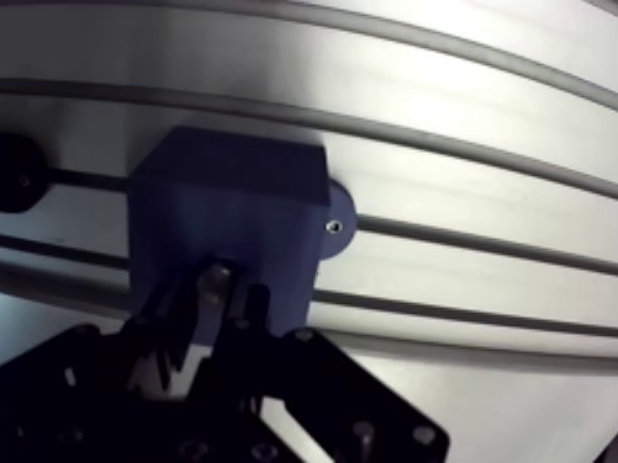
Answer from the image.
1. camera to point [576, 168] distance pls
Around 0.231 m
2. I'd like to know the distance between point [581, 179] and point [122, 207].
Around 0.261 m
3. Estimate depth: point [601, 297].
Around 0.272 m
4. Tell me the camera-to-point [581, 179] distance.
Around 0.241 m
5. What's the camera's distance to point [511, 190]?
Around 0.238 m
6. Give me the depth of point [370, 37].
Around 0.204 m
